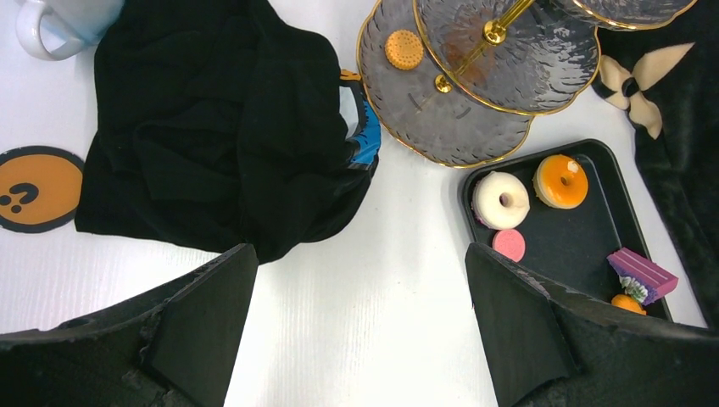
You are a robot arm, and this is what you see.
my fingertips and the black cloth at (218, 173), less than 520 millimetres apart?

Yes.

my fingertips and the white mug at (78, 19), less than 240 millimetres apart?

No.

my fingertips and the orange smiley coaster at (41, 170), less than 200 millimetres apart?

No.

